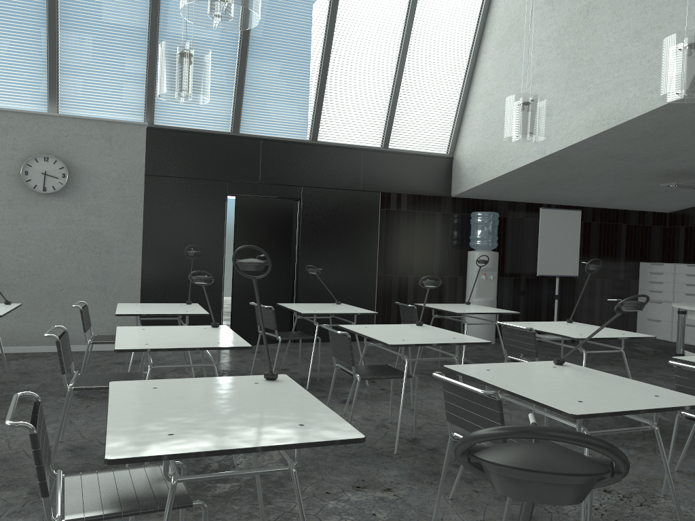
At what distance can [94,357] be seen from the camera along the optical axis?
6.18m

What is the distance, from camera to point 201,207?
23.4ft

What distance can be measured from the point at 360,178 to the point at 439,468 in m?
5.01

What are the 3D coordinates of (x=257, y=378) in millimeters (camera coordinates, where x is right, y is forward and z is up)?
(-367, 2455, -483)

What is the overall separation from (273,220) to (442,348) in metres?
2.65

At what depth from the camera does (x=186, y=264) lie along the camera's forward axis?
710 cm

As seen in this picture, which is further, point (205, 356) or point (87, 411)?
point (205, 356)

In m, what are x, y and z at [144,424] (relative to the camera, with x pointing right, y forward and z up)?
(-0.60, 1.79, -0.49)

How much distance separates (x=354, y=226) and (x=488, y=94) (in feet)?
7.81

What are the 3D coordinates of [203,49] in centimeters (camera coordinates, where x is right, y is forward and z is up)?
(-102, 428, 150)

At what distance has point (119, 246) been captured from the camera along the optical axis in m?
6.62

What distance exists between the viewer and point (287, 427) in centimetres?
181

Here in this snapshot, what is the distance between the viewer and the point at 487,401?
7.39ft

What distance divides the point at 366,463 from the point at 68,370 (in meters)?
3.42

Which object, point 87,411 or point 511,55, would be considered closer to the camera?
point 87,411

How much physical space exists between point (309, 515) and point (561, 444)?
1.92 metres

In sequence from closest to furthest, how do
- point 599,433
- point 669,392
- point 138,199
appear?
point 599,433, point 669,392, point 138,199

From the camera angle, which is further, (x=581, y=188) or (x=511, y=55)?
(x=581, y=188)

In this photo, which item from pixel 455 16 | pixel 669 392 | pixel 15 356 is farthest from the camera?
pixel 455 16

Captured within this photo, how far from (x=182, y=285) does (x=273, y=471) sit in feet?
18.3

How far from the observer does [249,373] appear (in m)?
5.68

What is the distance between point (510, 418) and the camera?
14.5 ft

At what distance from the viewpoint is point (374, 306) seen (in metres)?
7.98
